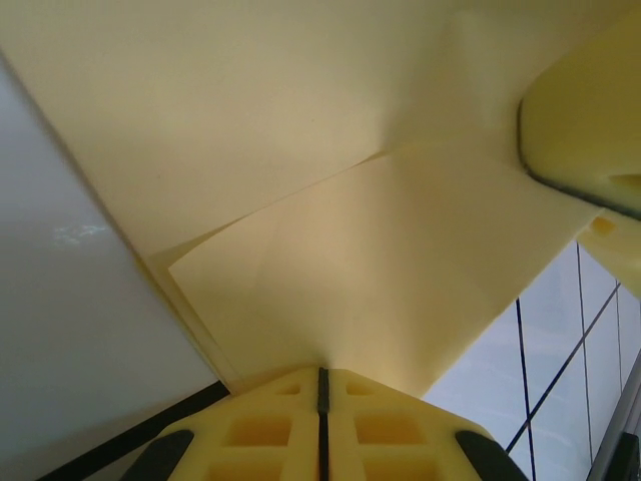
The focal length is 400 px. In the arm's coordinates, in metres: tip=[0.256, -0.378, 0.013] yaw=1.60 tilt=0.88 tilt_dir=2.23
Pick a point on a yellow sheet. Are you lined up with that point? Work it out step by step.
Yellow sheet: pixel (196, 110)
Going straight down, the gripper lands at: (308, 381)
Error right in the picture ≈ -0.030 m
Error up in the picture ≈ 0.060 m
Picture right, in the arm's axes = (cos(yaw), sin(yaw)) = (cos(1.60), sin(1.60)) = (-0.029, 1.000)
Picture up, in the arm's axes = (-sin(yaw), cos(yaw)) = (-1.000, -0.029)
Move = error right × picture right + error up × picture up = -0.030 × (-0.029, 1.000) + 0.060 × (-1.000, -0.029) = (-0.059, -0.032) m
New position = tip + move = (0.256, -0.378) + (-0.059, -0.032) = (0.197, -0.410) m
Distance to move = √((-0.059)² + (-0.032)²) = 0.067 m
Lined up (within 0.02 m)? 0.067 ≥ 0.02, so no
